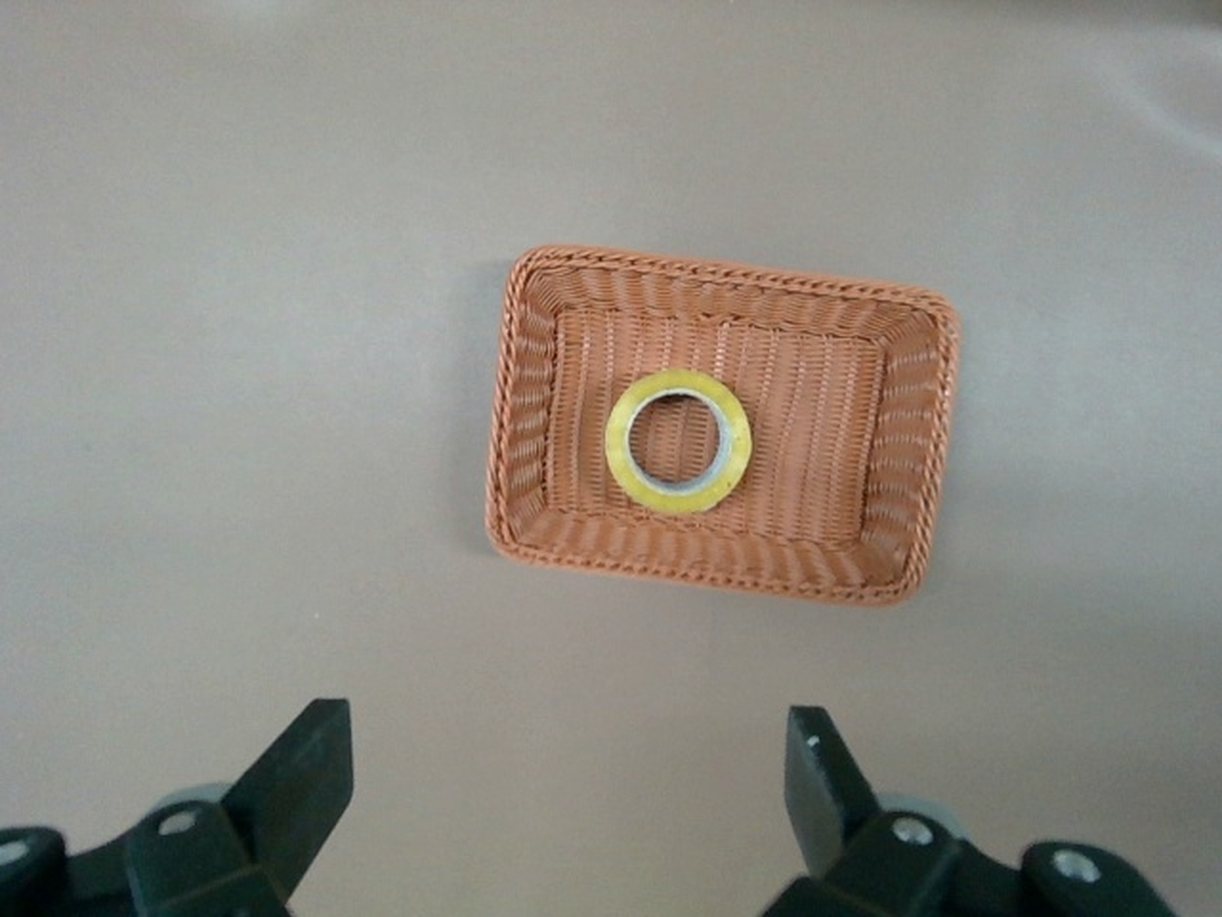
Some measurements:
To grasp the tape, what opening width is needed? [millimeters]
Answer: Looks like 115 mm.
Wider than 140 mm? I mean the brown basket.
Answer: Yes
